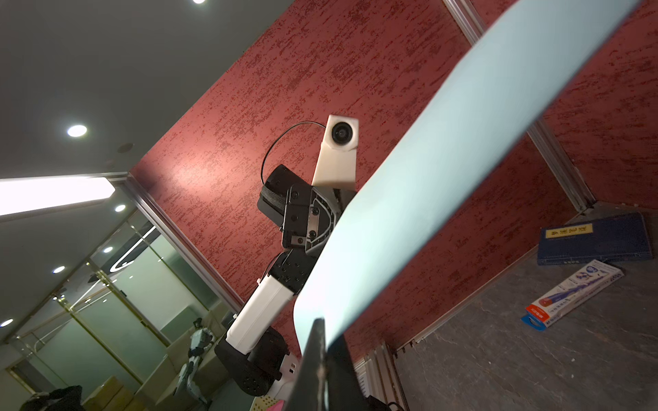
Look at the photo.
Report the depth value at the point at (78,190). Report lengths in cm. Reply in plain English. Estimated at 53.4 centimetres.
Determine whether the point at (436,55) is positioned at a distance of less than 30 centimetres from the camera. Nope.
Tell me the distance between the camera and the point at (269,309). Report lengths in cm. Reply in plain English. I'd say 37.7 centimetres.
